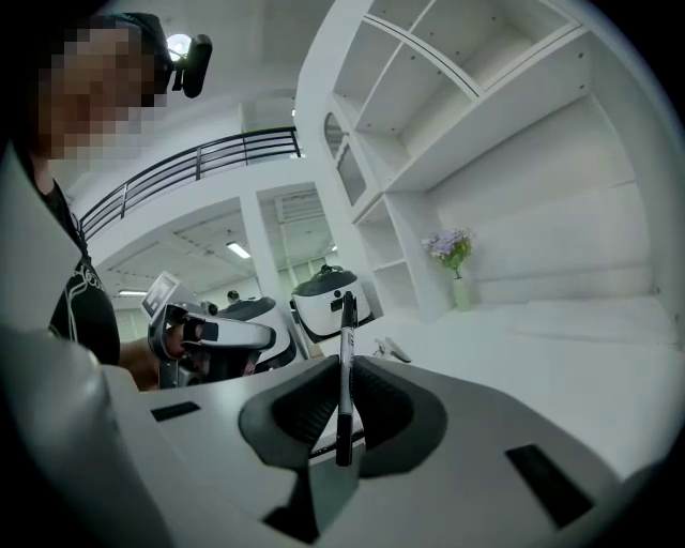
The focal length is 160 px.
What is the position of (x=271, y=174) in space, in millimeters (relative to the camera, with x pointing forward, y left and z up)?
(1825, 983, 1367)

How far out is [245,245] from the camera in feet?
11.22

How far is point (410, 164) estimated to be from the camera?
0.39 metres

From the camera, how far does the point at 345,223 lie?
5.052ft

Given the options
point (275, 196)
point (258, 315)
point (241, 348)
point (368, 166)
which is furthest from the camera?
point (275, 196)

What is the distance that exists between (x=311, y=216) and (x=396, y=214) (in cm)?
323.5

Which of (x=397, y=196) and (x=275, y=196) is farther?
(x=275, y=196)

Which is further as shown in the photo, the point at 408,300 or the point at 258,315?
the point at 258,315

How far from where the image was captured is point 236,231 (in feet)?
9.30

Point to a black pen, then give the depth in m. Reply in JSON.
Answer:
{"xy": [345, 365], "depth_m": 0.103}

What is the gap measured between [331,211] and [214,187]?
155.5 cm

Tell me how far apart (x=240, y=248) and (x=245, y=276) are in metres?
1.87

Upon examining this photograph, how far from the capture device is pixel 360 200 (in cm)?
67.4

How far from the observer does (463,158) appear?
385 millimetres

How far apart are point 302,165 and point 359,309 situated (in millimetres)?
2133

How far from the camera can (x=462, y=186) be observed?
18.59 inches

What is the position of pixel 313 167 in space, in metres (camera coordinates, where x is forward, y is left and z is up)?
(1.897, 0.430, 1.479)

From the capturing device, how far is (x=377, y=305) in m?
1.44
